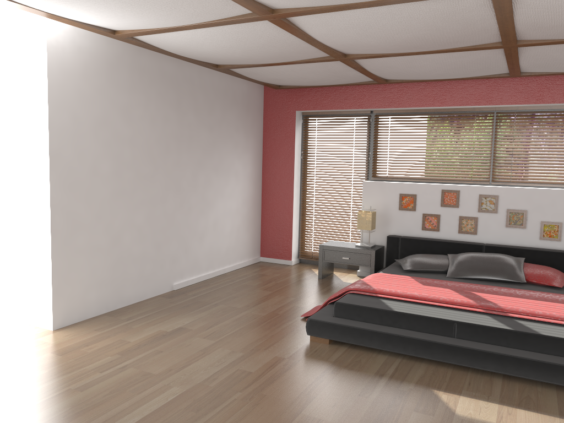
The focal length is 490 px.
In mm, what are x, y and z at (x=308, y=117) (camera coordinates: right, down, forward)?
(364, -1279, 6653)

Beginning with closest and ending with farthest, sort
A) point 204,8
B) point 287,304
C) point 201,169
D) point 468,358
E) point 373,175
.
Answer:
point 204,8 → point 468,358 → point 287,304 → point 201,169 → point 373,175

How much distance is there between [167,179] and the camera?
5.09 meters

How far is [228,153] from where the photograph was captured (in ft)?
19.9

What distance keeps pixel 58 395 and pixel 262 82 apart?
4.17 metres

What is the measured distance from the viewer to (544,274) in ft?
15.2

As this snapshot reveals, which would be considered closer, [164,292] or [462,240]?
[164,292]

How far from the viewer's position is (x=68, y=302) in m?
4.07

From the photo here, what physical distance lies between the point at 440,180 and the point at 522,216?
1019mm

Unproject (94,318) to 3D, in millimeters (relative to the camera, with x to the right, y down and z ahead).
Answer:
(-1646, 940, 4288)

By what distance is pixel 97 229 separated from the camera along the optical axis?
4.30m

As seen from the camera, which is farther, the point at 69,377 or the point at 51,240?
the point at 51,240

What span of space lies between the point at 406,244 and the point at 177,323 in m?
2.86

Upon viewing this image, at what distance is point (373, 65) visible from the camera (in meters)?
4.72

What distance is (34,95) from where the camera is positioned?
3.84 m

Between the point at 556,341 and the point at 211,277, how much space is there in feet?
12.4

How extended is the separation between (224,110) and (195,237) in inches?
62.3

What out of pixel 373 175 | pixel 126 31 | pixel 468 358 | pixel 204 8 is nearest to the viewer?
pixel 204 8

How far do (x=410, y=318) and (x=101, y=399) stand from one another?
2.18 m

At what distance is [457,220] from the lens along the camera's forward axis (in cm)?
562

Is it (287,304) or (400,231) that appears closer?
(287,304)

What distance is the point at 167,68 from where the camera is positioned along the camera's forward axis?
4.97 metres

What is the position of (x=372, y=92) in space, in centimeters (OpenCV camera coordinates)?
(112, -148, 605)
